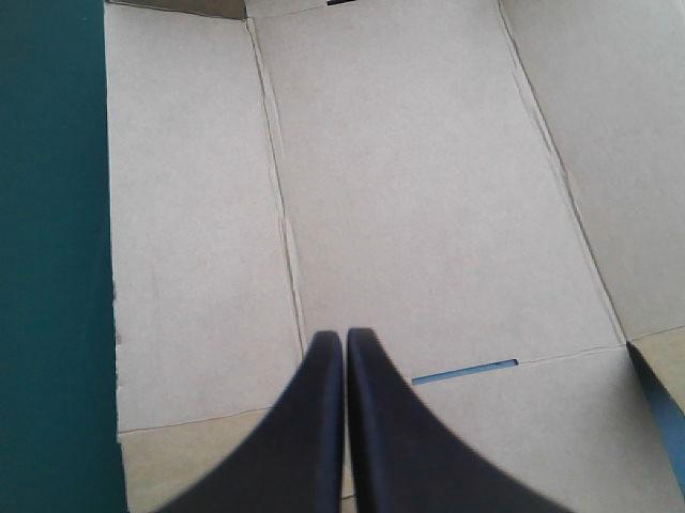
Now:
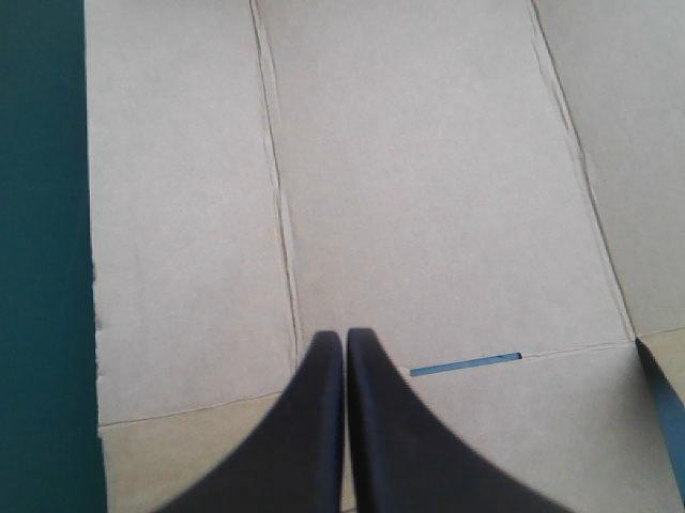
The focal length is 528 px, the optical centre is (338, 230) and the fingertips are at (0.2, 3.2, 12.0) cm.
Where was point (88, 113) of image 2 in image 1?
[109, 150]
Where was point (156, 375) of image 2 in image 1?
[172, 386]
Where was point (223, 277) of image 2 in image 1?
[233, 295]
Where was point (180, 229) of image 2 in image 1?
[193, 251]
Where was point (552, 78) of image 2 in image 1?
[533, 105]
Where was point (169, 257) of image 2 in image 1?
[183, 277]
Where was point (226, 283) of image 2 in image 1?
[236, 301]
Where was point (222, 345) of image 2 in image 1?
[232, 359]
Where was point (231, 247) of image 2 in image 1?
[240, 267]
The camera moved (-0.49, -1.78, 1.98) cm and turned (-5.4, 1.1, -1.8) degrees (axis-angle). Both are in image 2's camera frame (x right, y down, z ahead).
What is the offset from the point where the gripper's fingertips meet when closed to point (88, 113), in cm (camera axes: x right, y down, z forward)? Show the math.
Same point in image 1: (109, 150)
Lens distortion: small
Without the rotation = (109, 150) rotated by (5.4, -1.1, 1.8) degrees = (96, 90)
Shift in y = 90 − 113 = -23 px
Pixels from centre = 90 − 230 = -140 px
Depth = (focal length × move down − pixels from centre × move ahead) ÷ shift = (528 × (-1.78) − (-140) × 1.98) ÷ (-23) = (-939.84 − (-277.2)) ÷ (-23) = -662.64 ÷ (-23) = 28.8 cm
Right of the camera ≈ -13.5 cm
Down from the camera ≈ -6.3 cm
From the fingertips = (right, down, depth) − fingertips = (-13.5, -6.3, 28.8) − (0.2, 3.2, 12.0) = (-13.7, -9.5, 16.8) cm
Would the fingertips close on that exact spot? no
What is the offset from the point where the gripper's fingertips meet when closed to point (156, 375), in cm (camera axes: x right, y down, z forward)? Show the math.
Same point in image 1: (172, 386)
Lens distortion: small
Without the rotation = (172, 386) rotated by (5.4, -1.1, 1.8) degrees = (161, 329)
Shift in y = 329 − 375 = -46 px
Pixels from centre = 329 − 230 = 99 px
Depth = (focal length × move down − pixels from centre × move ahead) ÷ shift = (528 × (-1.78) − 99 × 1.98) ÷ (-46) = (-939.84 − 196.02) ÷ (-46) = -1135.86 ÷ (-46) = 24.7 cm
Right of the camera = (x − centre x) × depth ÷ focal length = (156 − 338) × 24.7 ÷ 528 = -8.5 cm
Down from the camera = (y − centre y) × depth ÷ focal length = (375 − 230) × 24.7 ÷ 528 = 6.8 cm
From the fingertips = (right, down, depth) − fingertips = (-8.5, 6.8, 24.7) − (0.2, 3.2, 12.0) = (-8.7, 3.6, 12.7) cm
Would the fingertips close on that exact spot? no
